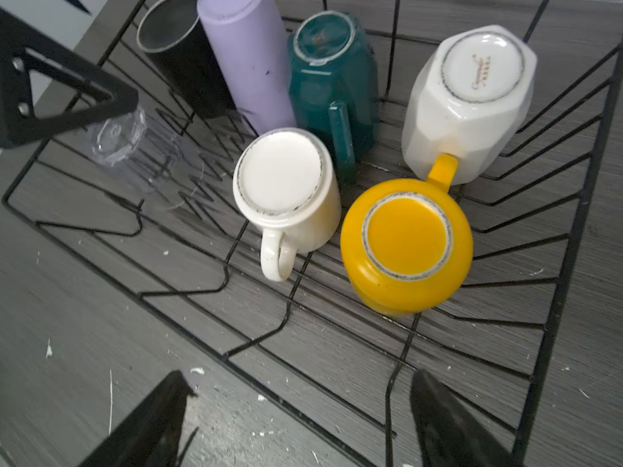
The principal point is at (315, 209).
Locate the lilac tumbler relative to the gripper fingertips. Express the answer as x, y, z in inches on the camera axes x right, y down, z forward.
(-1.8, -7.8, 5.2)
